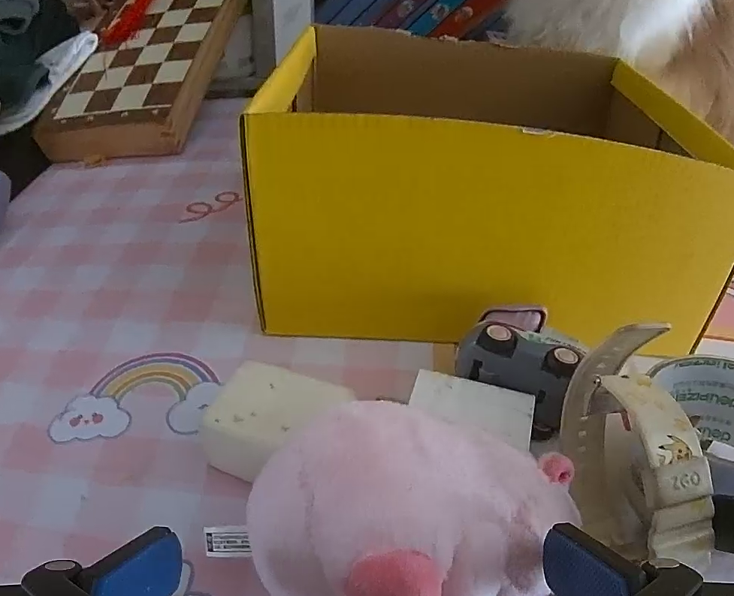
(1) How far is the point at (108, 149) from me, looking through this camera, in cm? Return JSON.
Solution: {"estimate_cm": 45.0}
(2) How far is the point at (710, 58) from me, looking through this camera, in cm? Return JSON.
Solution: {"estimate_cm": 34.8}
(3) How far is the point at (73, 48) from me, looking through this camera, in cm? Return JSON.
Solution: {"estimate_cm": 47.0}
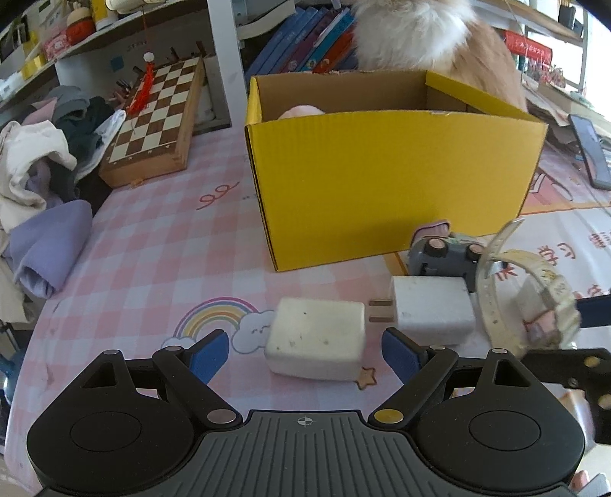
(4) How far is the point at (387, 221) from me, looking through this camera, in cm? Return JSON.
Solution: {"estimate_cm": 19.6}
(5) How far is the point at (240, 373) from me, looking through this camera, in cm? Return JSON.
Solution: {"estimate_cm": 16.4}
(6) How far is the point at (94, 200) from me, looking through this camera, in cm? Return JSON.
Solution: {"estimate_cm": 32.8}
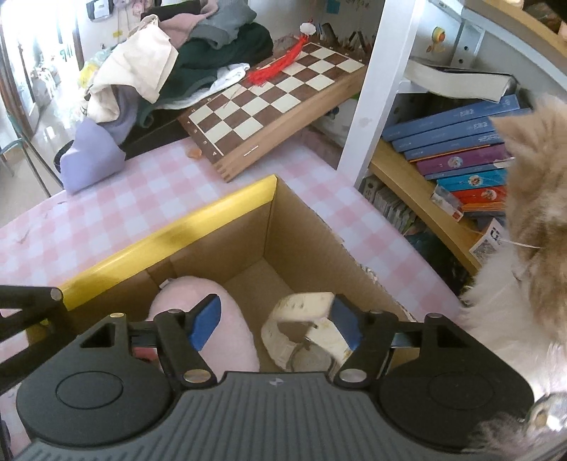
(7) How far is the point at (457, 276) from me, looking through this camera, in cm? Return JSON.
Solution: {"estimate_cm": 35.3}
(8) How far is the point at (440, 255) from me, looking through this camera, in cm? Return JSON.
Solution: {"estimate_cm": 35.5}
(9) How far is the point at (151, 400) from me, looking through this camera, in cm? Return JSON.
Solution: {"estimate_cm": 4.6}
